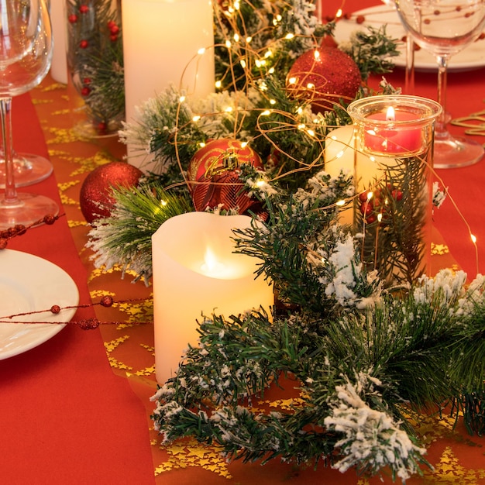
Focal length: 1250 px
Operator: Along whichever side is longest, how long is the glass candle holder at (393,183)? [cm]
Robot: 14.0 centimetres.
Operator: The white pillar candle at (198,282), the glass candle holder rim at (398,104): bigger?
Robot: The white pillar candle.
Operator: the red candle in glass at (393,132) how wide
[cm]
Robot: 4.1 centimetres.
Operator: For a 3.2 centimetres opening, is the glitter red bauble at (324,78) narrow enough? Return a boolean.
Robot: False
Operator: Tell me if the white pillar candle at (198,282) is wider than 3.9 centimetres. Return a boolean.
Robot: True
